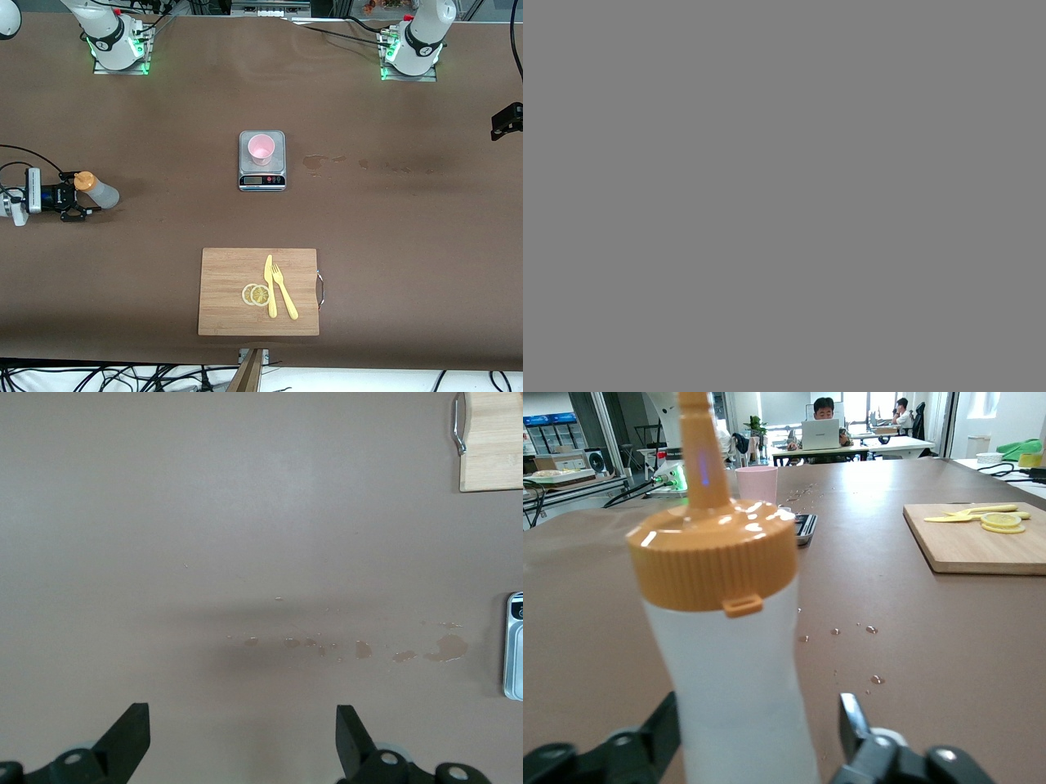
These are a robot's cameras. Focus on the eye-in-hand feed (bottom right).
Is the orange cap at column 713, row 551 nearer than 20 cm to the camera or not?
yes
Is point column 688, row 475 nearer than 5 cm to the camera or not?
no
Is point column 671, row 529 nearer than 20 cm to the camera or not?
yes
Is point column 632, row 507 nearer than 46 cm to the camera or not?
no
